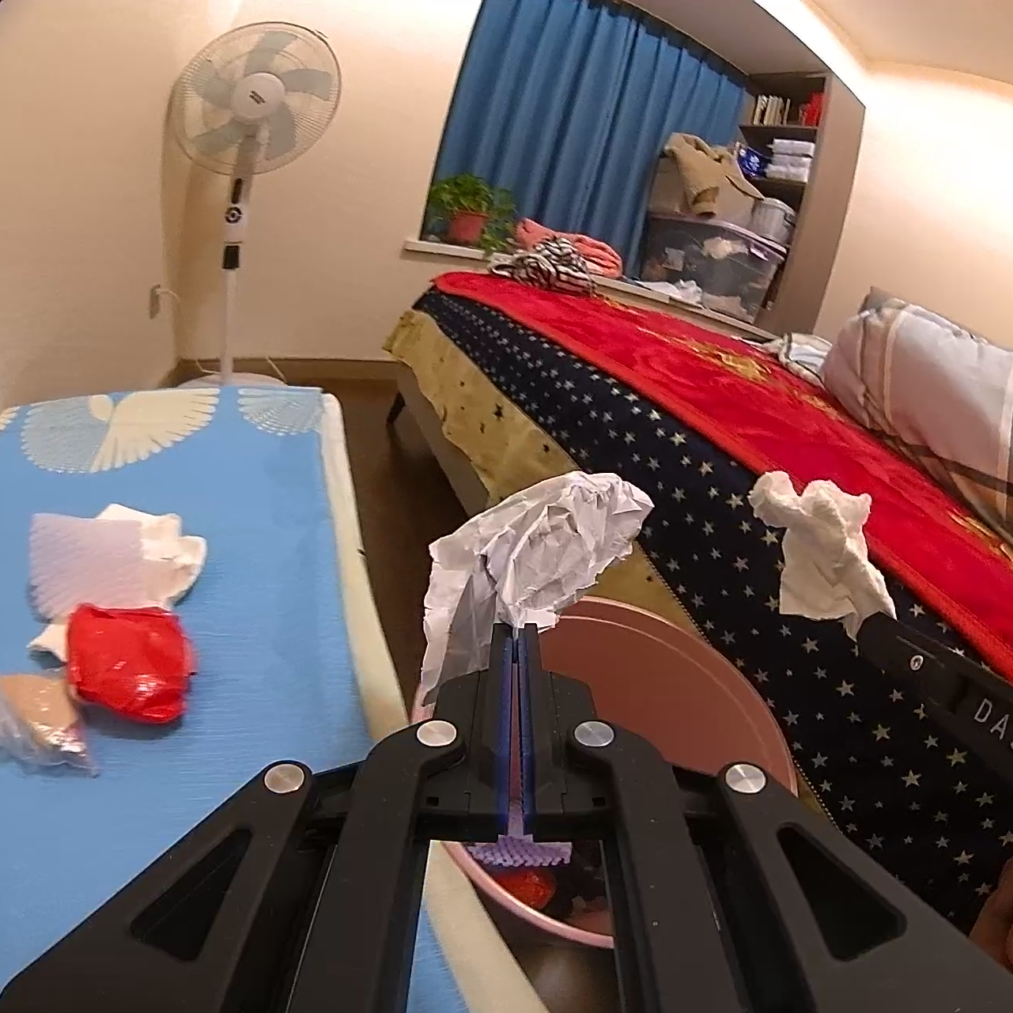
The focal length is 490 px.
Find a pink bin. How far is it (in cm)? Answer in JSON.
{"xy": [654, 679], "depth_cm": 35.6}
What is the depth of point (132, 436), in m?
0.381
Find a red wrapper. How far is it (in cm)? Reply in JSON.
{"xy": [130, 662], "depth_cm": 17.4}
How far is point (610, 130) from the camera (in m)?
1.834
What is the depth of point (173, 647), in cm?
19.8
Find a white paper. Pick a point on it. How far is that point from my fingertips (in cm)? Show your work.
Where the fingertips would meet: at (515, 644), depth ≈ 13.1 cm
White paper: at (535, 551), depth ≈ 13.2 cm
Forward = object depth − fingertip depth = 13.2 − 13.1 = 0.1 cm
Right of the fingertips ≈ 0.6 cm
Down from the fingertips ≈ -2.5 cm
Distance = √(forward² + right² + down²) = √(0.1² + 0.6² + (-2.5)²) = 2.6 cm
